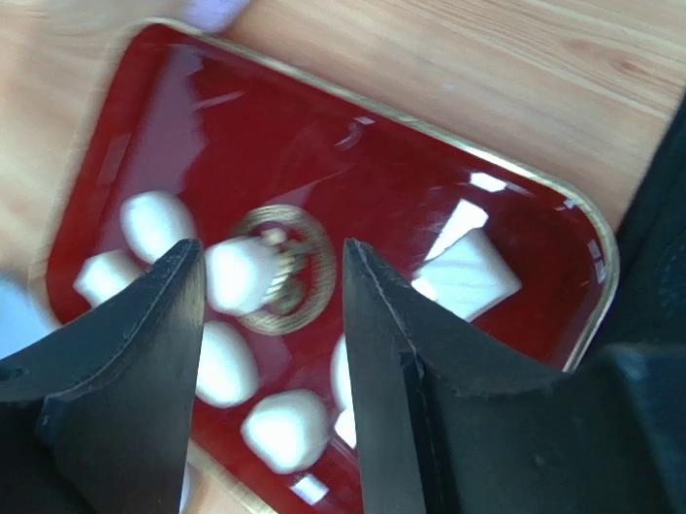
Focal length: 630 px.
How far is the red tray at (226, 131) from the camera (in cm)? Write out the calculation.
True size ≈ 17.4 cm
Opposite edges: (235, 491), (393, 111)
Size in the image = √((393 - 235)² + (491 - 111)²) = 412 px
Depth = focal length · true size / size in the image = 630 · 17.4 / 412 = 26.6 cm
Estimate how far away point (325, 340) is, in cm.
26.0
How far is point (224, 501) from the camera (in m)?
0.285
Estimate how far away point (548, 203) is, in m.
0.216
